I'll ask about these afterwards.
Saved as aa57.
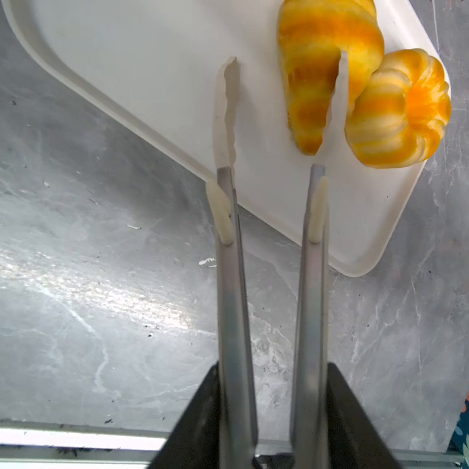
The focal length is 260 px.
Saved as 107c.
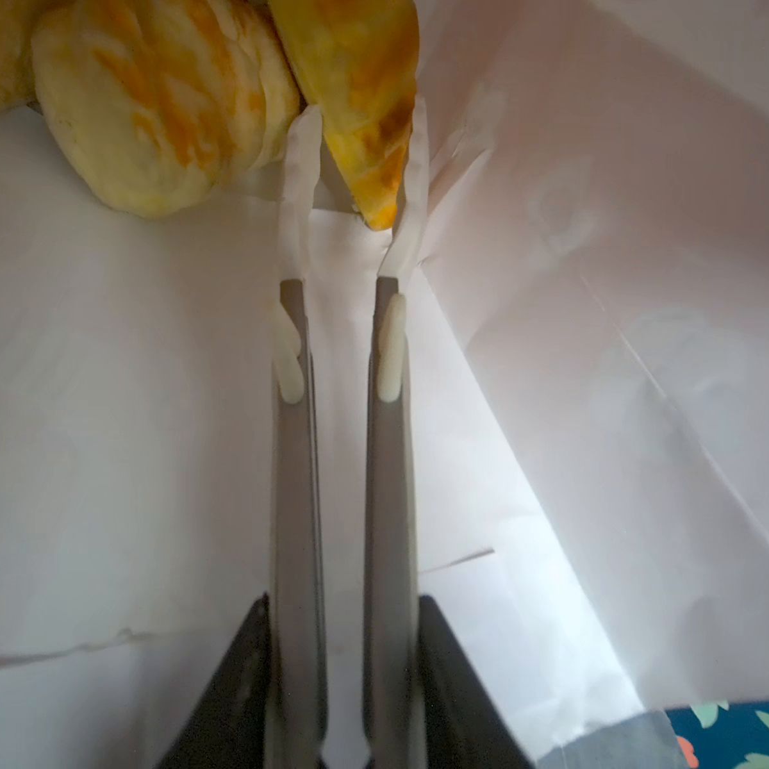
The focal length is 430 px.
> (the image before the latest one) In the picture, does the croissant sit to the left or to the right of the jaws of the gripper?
Right
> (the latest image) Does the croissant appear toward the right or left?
Left
